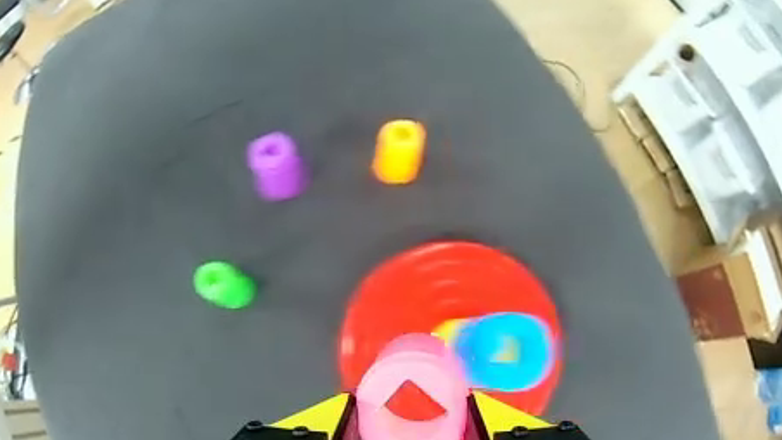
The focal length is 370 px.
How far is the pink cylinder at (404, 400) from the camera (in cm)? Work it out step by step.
Real span ≈ 3.6 cm
Edges: (357, 400), (466, 400)
Span in the image = 466 − 357 = 109 px
Depth = focal length × real span ÷ span in the image = 370 × 3.6 ÷ 109 = 12.2 cm
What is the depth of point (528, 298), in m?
0.28
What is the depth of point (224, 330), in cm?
26.0
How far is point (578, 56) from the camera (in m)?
1.40
